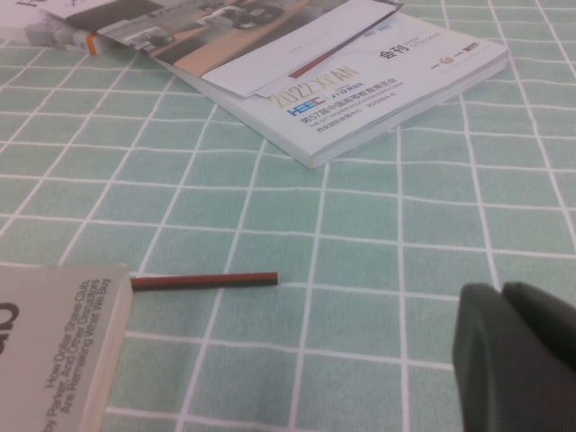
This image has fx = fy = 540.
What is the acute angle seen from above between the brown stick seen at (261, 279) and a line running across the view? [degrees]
Approximately 2°
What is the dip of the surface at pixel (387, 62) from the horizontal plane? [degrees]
Approximately 1°
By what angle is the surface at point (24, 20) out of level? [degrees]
Approximately 6°
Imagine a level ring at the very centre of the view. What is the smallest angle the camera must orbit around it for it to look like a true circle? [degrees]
Approximately 49°
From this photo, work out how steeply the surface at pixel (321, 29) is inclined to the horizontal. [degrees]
Approximately 2°
